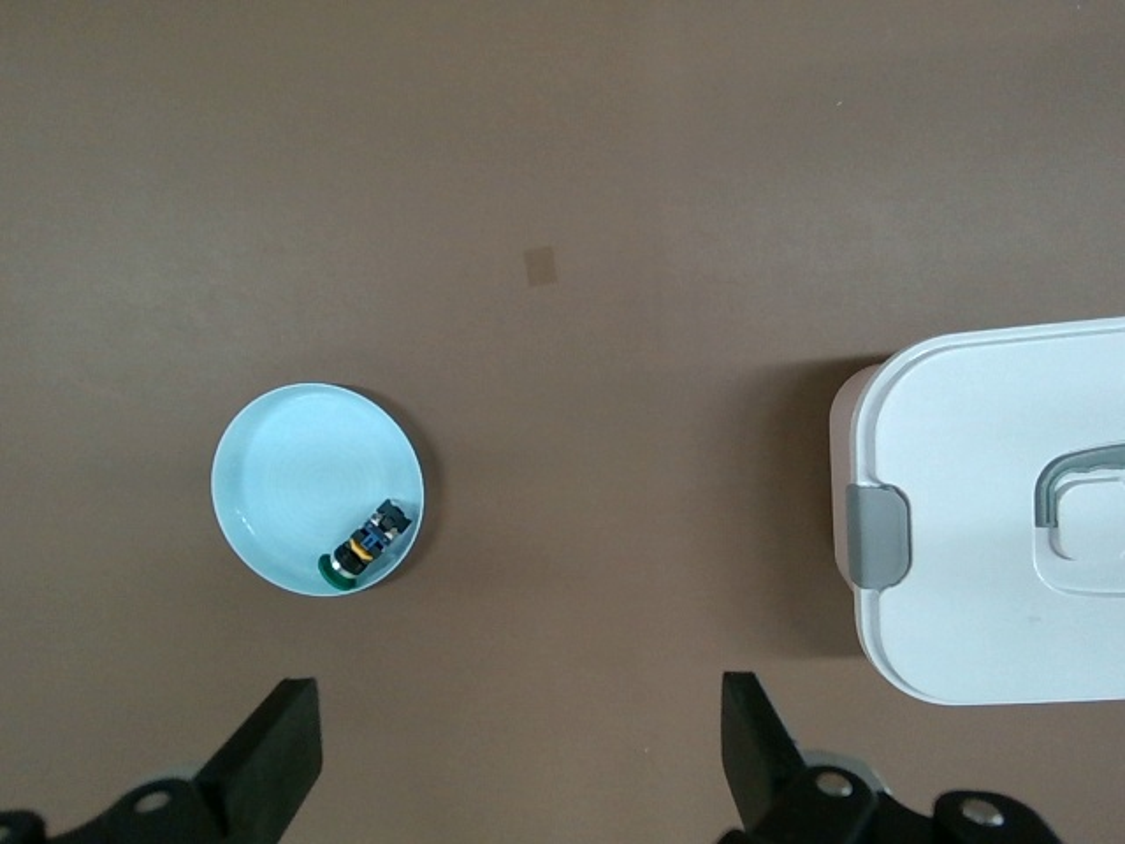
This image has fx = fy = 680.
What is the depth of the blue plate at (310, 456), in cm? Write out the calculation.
Real size ~ 18.2 cm
Edge pixels: (317, 384), (317, 595)
Size in pixels = 595 - 384 = 211 px
Depth = focal length * real size / size in pixels = 680 * 18.2 / 211 = 58.7 cm
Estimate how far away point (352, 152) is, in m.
0.558
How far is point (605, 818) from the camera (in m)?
0.618
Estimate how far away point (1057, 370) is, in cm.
40.3
